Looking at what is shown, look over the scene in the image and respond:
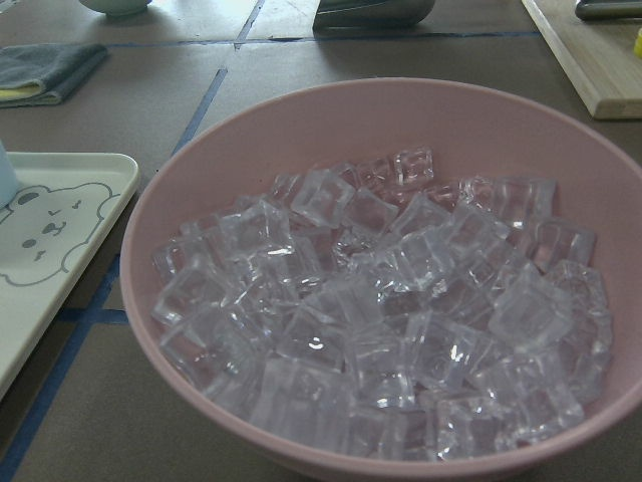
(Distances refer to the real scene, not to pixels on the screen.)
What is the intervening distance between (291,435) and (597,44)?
46.7cm

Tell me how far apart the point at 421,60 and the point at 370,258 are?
0.342m

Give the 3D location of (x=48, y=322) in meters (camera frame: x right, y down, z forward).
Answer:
(-0.155, 0.045, 0.264)

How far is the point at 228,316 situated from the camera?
0.181 metres

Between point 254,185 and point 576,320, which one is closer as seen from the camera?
point 576,320

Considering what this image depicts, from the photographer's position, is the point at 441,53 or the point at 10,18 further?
the point at 10,18

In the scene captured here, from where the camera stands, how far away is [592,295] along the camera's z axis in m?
0.181

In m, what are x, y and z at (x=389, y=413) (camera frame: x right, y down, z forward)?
(0.023, 0.057, 0.156)

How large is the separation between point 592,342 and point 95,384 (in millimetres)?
230

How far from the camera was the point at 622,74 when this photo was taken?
0.393 meters

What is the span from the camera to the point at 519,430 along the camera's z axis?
147 mm

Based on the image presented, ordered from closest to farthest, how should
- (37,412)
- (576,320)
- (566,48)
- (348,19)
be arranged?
(576,320) → (37,412) → (566,48) → (348,19)

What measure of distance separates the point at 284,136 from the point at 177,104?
250 millimetres

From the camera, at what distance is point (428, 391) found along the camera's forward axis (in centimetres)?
16.4

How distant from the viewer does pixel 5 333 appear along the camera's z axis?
267 mm

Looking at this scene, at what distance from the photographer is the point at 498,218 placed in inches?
8.78

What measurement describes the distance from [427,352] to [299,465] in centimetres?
6.7

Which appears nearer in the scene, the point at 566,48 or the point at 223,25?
the point at 566,48

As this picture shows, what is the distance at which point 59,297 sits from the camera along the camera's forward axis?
0.273 meters

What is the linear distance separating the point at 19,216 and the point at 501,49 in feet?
1.536

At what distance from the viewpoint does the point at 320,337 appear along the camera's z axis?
0.177 m

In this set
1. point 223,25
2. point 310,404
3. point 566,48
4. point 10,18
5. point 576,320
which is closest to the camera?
point 310,404

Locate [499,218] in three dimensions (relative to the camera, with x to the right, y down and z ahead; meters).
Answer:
(0.085, -0.012, 0.223)
